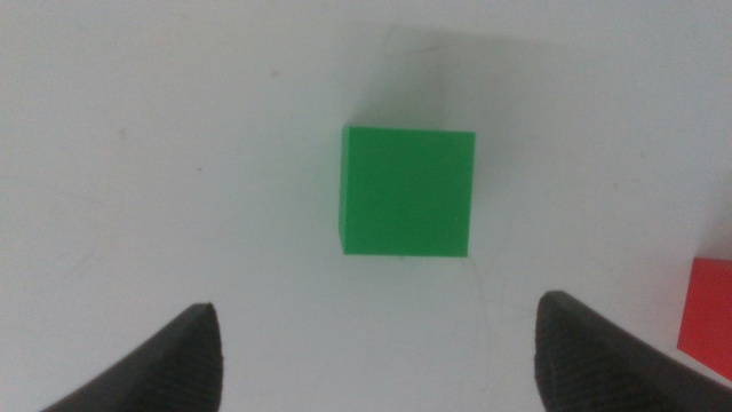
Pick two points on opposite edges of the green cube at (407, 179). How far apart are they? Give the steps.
Physical size ~ 4.9 cm
Edge pixels: (404, 255), (409, 130)
Size in the image = sqrt((409 - 404)**2 + (255 - 130)**2) = 125 px
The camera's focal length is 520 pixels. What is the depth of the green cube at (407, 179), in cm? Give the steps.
Depth = focal length * physical size / size in the image = 520 * 4.9 / 125 = 20.4 cm
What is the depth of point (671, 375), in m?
0.080
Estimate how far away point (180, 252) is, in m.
0.248
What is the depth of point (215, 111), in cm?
24.2
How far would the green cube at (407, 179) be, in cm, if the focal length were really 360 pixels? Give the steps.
Depth = focal length * physical size / size in the image = 360 * 4.9 / 125 = 14.1 cm
